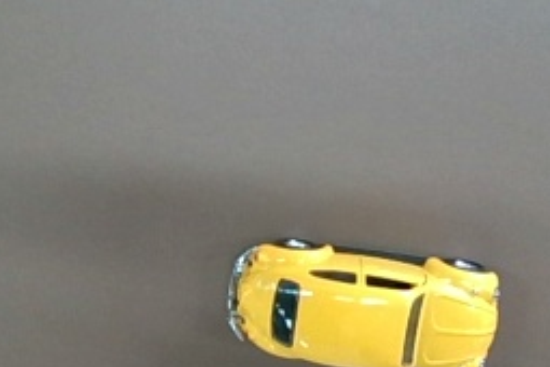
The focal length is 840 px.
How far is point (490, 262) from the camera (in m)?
0.350
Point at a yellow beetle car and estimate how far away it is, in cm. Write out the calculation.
Pixel: (315, 303)
Opposite edges: (230, 292), (497, 325)
Size in the image = √((497 − 230)² + (325 − 292)²) = 269 px
True size ≈ 10.8 cm
Depth = focal length × true size / size in the image = 840 × 10.8 / 269 = 33.7 cm
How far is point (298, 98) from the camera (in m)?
0.335
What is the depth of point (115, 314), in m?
0.358
